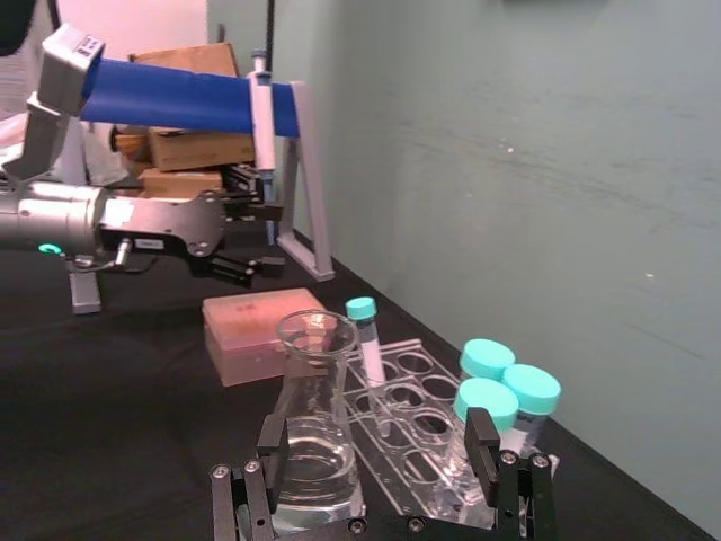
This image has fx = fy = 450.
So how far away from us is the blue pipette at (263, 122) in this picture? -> 55.6 centimetres
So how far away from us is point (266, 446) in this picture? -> 14.0 centimetres
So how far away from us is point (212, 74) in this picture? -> 53.5 centimetres
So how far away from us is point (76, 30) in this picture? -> 27.8 centimetres
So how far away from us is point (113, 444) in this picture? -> 33.8 centimetres
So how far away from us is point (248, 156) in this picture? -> 185.0 centimetres
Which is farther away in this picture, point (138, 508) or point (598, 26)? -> Point (598, 26)
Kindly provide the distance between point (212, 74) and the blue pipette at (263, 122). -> 8.0 centimetres
